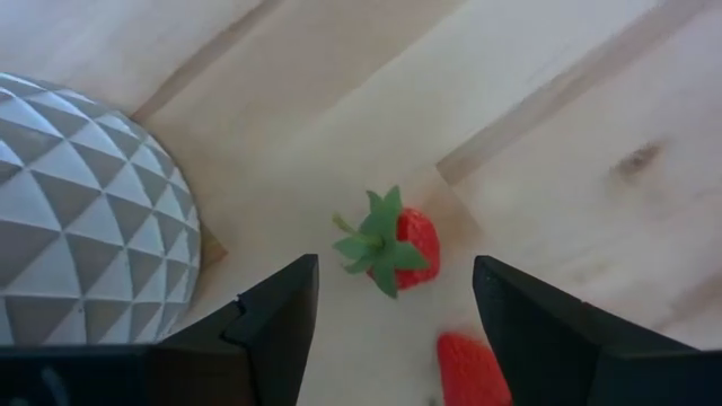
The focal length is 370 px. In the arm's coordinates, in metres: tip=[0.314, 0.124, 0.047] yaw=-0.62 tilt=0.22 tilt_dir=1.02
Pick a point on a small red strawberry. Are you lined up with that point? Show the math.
Small red strawberry: at (395, 250)
Going straight down, the gripper lands at: (391, 242)
Offset right in the picture: about 0.001 m
Offset up in the picture: about -0.003 m
Picture right, in the arm's axes = (cos(yaw), sin(yaw)) = (cos(-0.62), sin(-0.62)) = (0.814, -0.581)
Picture up, in the arm's axes = (-sin(yaw), cos(yaw)) = (0.581, 0.814)
Move = offset right * picture right + offset up * picture up = 0.001 * (0.814, -0.581) + (-0.003) * (0.581, 0.814) = (-0.001, -0.003) m
New position = tip + move = (0.314, 0.124) + (-0.001, -0.003) = (0.313, 0.121) m
Length of the move = sqrt((-0.001)^2 + (-0.003)^2) = 0.003 m
Lined up (within 0.02 m)? 0.003 < 0.02, so yes
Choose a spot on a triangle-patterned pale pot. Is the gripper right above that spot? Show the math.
Triangle-patterned pale pot: at (85, 214)
Going straight down, the gripper lands at: (391, 242)
Offset right in the picture: about -0.095 m
Offset up in the picture: about 0.017 m
Picture right, in the arm's axes = (cos(yaw), sin(yaw)) = (cos(-0.62), sin(-0.62)) = (0.814, -0.581)
Picture up, in the arm's axes = (-sin(yaw), cos(yaw)) = (0.581, 0.814)
Move = offset right * picture right + offset up * picture up = -0.095 * (0.814, -0.581) + 0.017 * (0.581, 0.814) = (-0.067, 0.069) m
New position = tip + move = (0.314, 0.124) + (-0.067, 0.069) = (0.247, 0.193) m
Length of the move = sqrt((-0.067)^2 + 0.069^2) = 0.096 m
Lined up (within 0.02 m)? 0.096 >= 0.02, so no
